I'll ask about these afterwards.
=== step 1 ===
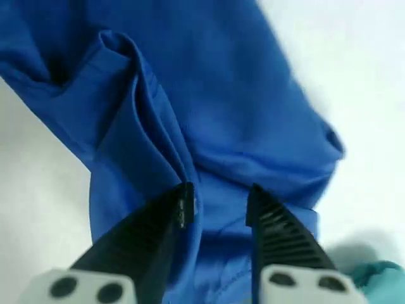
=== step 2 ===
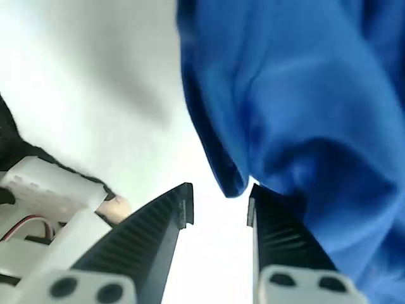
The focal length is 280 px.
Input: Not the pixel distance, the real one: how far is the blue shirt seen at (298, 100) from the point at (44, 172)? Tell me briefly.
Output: The distance is about 15.2 cm.
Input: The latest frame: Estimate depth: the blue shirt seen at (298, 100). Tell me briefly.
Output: 11.5 cm from the camera.
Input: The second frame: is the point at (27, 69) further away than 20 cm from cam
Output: No.
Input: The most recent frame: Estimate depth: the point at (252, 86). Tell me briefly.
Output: About 11.7 cm.
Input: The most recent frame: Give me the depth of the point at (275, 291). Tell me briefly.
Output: Around 7.1 cm.
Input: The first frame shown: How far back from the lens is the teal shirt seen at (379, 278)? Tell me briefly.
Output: Looks like 18.4 cm.
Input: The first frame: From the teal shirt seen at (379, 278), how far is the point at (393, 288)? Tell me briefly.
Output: About 1.0 cm, straight-line.
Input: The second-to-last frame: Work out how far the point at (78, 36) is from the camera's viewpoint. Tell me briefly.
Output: Depth: 13.7 cm.
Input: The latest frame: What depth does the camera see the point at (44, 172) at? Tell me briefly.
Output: Somewhere near 17.4 cm.
